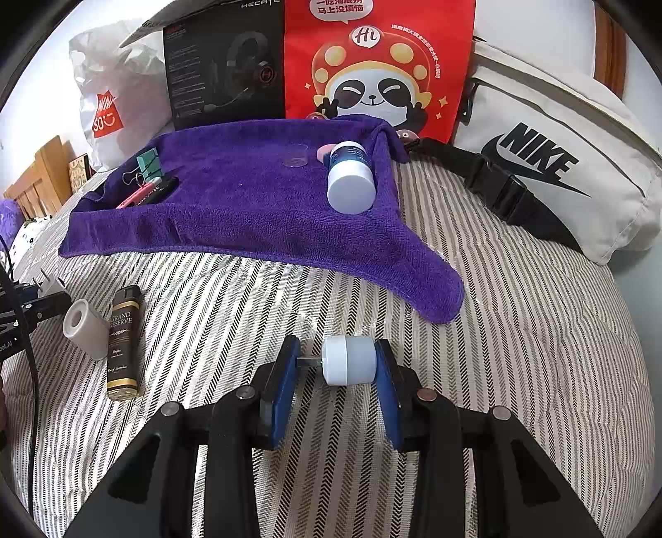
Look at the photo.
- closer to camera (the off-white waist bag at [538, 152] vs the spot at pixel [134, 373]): the spot at pixel [134, 373]
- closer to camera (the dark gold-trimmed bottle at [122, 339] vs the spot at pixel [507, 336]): the dark gold-trimmed bottle at [122, 339]
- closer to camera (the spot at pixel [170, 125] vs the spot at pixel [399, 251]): the spot at pixel [399, 251]
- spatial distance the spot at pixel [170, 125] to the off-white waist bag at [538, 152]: 54.9 cm
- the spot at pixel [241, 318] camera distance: 13.6 cm
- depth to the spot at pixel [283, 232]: 14.0 cm
